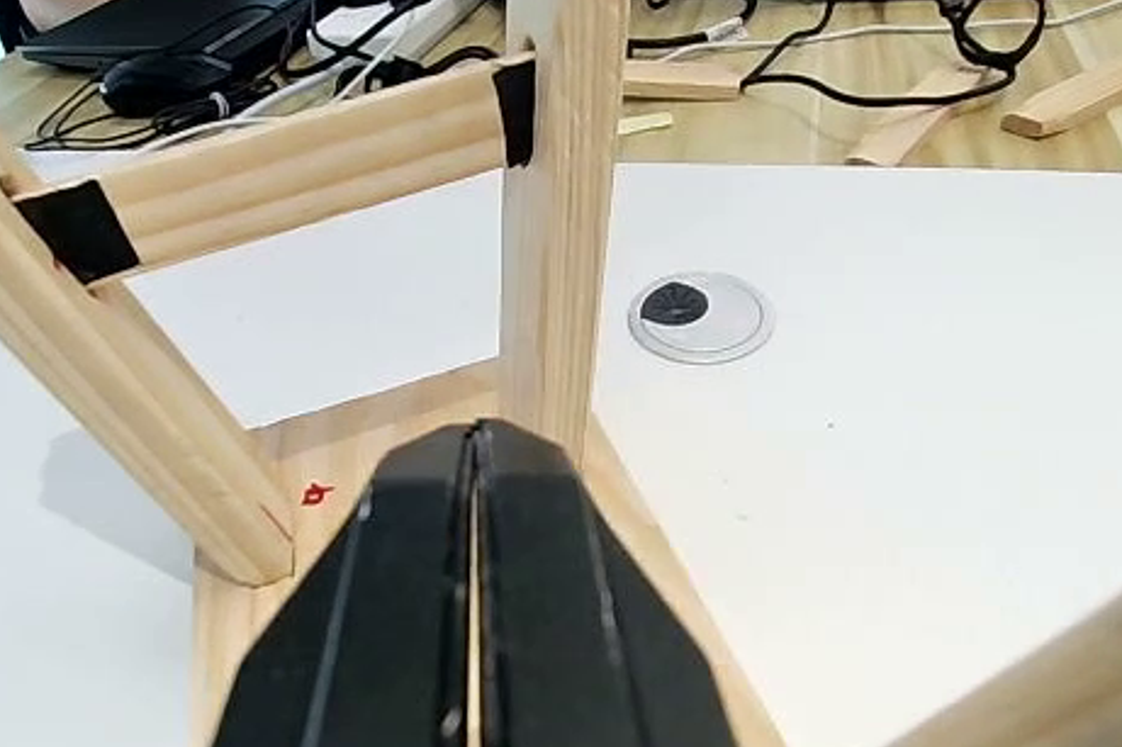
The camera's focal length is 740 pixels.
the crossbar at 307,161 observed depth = 16.3cm
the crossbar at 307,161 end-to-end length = 11.0cm
